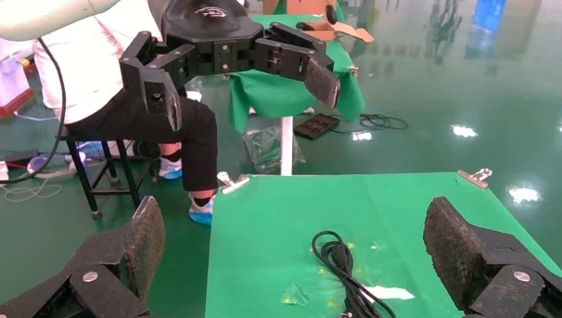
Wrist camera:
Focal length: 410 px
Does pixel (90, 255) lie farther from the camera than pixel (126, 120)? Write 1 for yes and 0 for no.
0
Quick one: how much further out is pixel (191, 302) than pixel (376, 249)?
Depth-wise, pixel (191, 302) exceeds pixel (376, 249) by 0.84 m.
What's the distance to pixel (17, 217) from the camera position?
The z-distance from the camera to pixel (17, 217) is 2.01 m.
